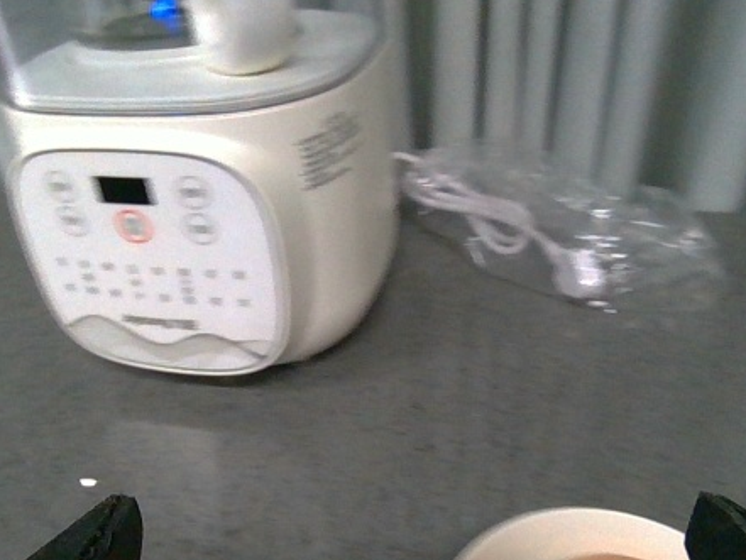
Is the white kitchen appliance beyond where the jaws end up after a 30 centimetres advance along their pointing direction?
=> no
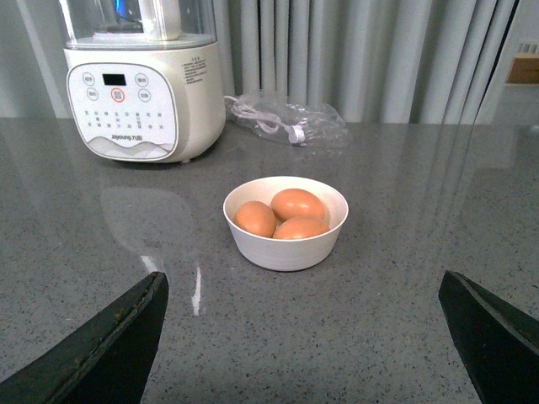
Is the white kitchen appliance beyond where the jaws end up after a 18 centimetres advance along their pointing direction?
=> yes
